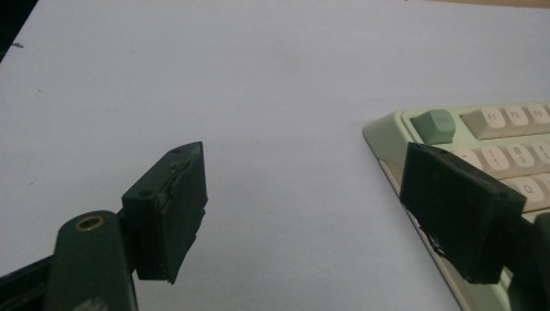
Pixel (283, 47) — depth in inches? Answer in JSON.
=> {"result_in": 9.8}
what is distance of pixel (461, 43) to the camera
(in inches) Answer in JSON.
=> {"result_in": 12.2}
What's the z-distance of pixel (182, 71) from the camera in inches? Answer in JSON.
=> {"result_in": 8.2}
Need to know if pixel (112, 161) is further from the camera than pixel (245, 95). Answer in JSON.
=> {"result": false}
